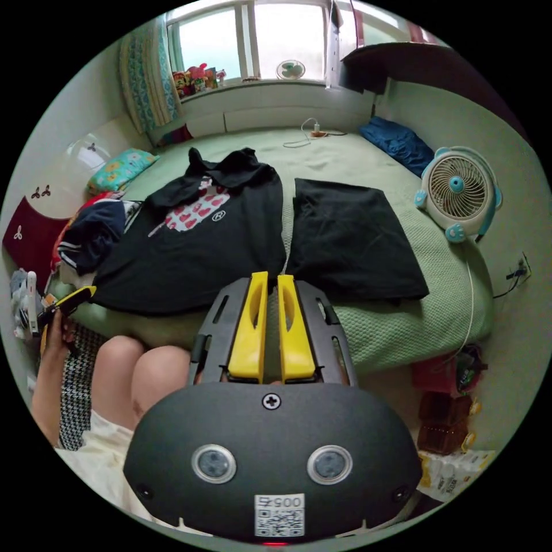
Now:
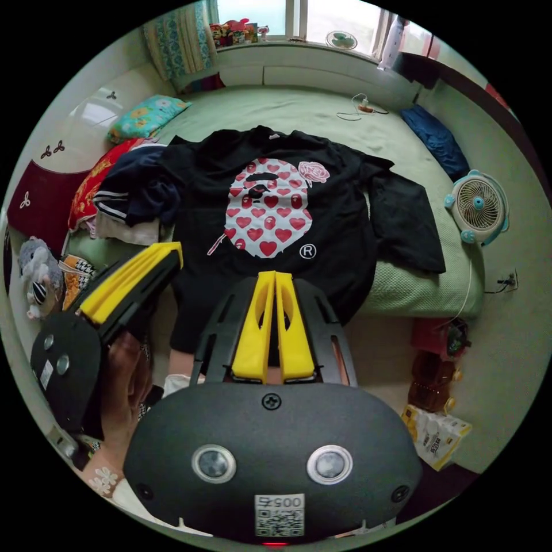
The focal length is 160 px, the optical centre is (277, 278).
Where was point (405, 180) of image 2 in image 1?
[351, 188]
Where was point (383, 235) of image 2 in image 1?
[301, 262]
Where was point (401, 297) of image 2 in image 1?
[354, 351]
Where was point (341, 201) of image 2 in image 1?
[248, 231]
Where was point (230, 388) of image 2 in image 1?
on the gripper
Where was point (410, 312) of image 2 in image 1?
[380, 368]
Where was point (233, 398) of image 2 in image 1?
on the gripper
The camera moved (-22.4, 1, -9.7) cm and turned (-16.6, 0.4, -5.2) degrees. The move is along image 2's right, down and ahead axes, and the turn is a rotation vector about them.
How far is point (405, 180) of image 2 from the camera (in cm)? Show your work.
Same point in image 1: (351, 188)
Lens distortion: too large to triangulate
Estimated depth ~ 40.7 cm
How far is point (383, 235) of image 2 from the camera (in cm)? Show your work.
Same point in image 1: (301, 262)
Lens distortion: too large to triangulate
Estimated depth ~ 34.8 cm
